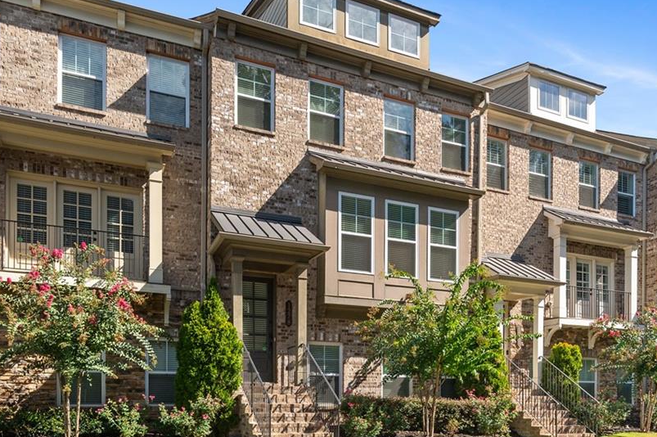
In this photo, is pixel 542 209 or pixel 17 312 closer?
pixel 17 312

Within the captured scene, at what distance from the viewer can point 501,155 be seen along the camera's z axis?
22048 millimetres

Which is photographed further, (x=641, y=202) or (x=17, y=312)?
(x=641, y=202)

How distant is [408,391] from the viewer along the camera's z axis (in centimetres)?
1894

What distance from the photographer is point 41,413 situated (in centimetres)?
1429

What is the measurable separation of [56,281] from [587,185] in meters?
17.2

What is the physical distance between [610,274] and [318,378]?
38.7 feet

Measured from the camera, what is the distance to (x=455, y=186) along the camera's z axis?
61.7ft

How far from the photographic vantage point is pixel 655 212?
24.7 metres

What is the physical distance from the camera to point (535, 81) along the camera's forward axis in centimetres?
2447

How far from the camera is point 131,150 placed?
1586cm

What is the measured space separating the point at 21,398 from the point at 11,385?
340 mm

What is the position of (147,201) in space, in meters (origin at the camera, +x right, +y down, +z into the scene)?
(-4.05, -0.37, 16.33)

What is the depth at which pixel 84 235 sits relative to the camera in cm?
1580

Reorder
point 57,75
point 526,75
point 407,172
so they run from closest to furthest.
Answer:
point 57,75
point 407,172
point 526,75

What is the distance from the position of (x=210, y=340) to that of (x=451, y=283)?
6.69 meters

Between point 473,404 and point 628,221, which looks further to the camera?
point 628,221

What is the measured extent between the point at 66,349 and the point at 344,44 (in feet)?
36.3

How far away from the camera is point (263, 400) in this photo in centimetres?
1436

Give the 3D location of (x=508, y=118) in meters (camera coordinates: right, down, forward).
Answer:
(5.46, -3.04, 21.94)

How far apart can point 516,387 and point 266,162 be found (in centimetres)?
873

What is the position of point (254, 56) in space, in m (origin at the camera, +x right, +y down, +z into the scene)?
(-1.79, -3.95, 17.72)

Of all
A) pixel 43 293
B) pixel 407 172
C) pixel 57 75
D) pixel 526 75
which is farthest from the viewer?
pixel 526 75
